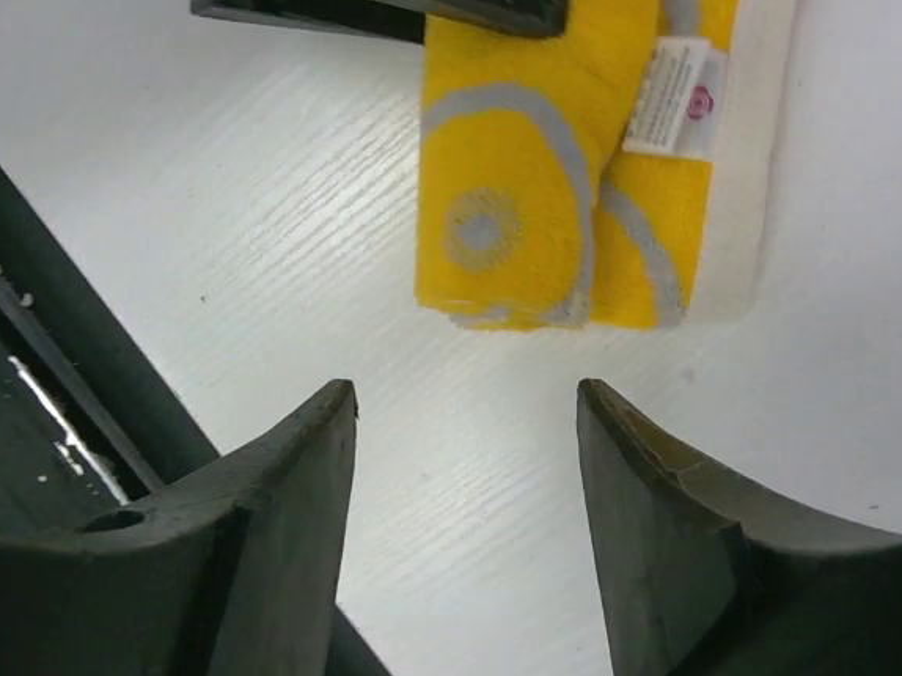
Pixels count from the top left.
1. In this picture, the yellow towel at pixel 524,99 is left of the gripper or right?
right
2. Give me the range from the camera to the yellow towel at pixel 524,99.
roughly 0.170 meters
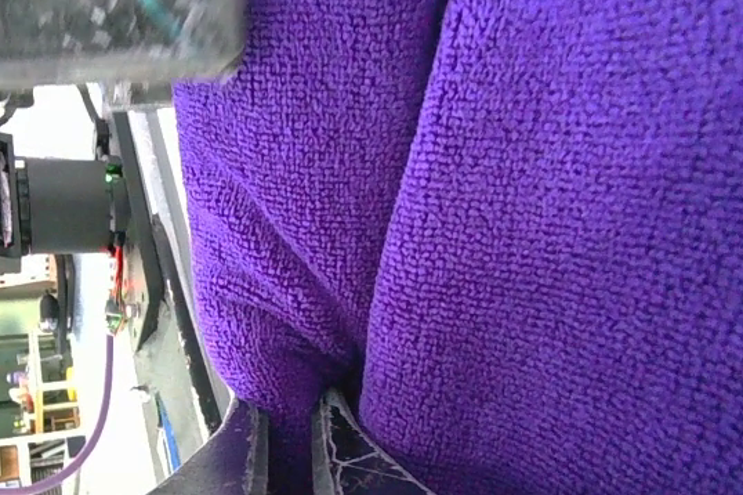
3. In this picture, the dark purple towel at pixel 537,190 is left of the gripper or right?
right
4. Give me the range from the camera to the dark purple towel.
roughly 0.094 meters
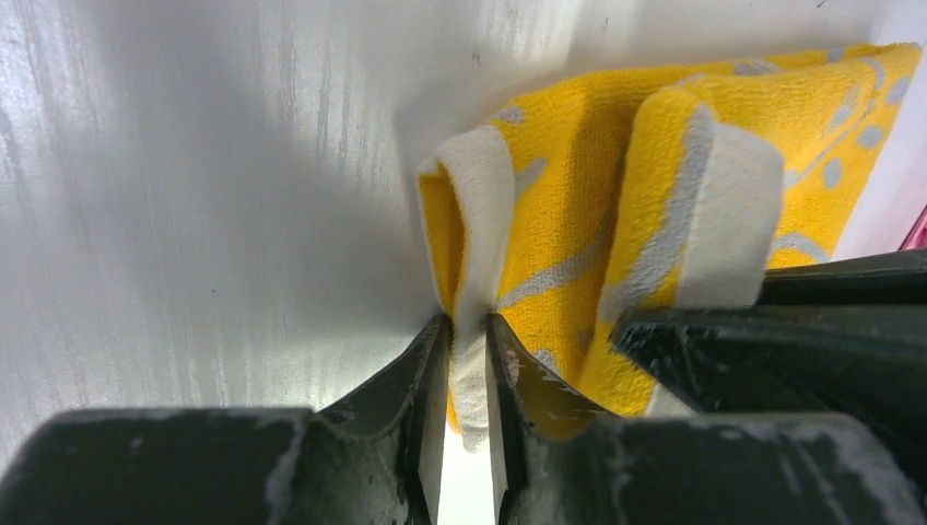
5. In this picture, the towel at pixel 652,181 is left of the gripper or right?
right
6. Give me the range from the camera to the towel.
roughly 0.117 meters
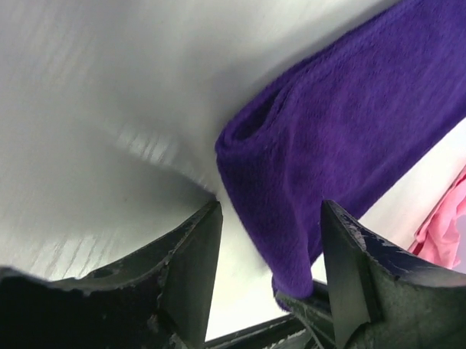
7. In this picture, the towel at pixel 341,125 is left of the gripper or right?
right
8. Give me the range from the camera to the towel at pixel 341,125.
roughly 0.166 meters
